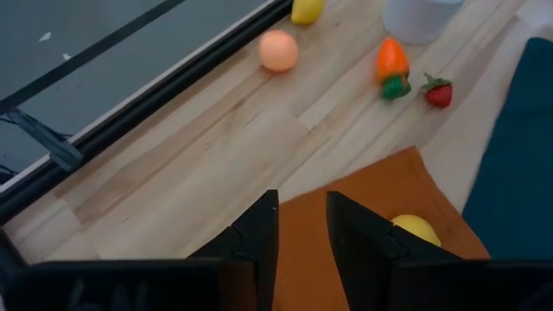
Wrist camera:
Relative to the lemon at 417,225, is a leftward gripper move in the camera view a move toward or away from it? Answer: away from
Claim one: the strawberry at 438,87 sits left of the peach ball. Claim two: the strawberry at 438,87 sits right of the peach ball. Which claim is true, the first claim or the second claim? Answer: the second claim
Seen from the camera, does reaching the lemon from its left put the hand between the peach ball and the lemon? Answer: yes
